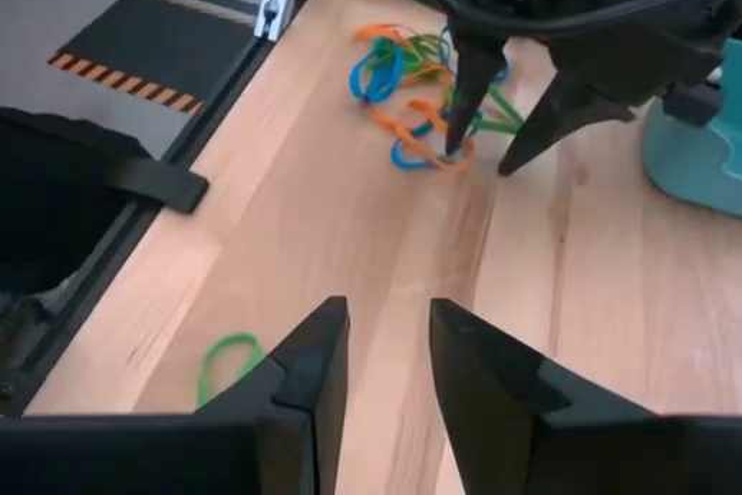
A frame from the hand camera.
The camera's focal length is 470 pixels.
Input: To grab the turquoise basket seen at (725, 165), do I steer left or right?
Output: right
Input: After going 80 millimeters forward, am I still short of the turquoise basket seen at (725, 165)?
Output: yep
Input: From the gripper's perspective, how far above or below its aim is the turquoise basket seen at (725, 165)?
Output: 2 millimeters up
